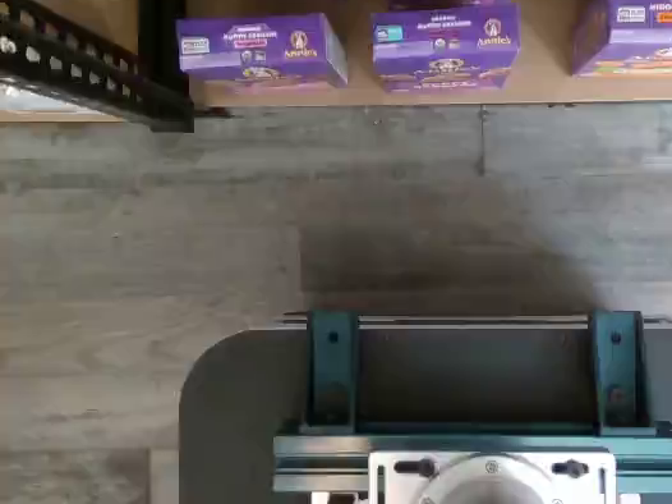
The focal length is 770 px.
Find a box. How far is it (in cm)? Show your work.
Position in the image: (461, 46)
Edge pixels: (373, 50), (519, 45)
Size in pixels = sqrt((519 - 373)^2 + (50 - 45)^2) = 146 px
Real size ≈ 13.6 cm
Depth = focal length * real size / size in pixels = 770 * 13.6 / 146 = 71.7 cm
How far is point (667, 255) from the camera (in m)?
0.99
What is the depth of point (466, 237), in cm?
99.9
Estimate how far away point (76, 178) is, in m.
1.02
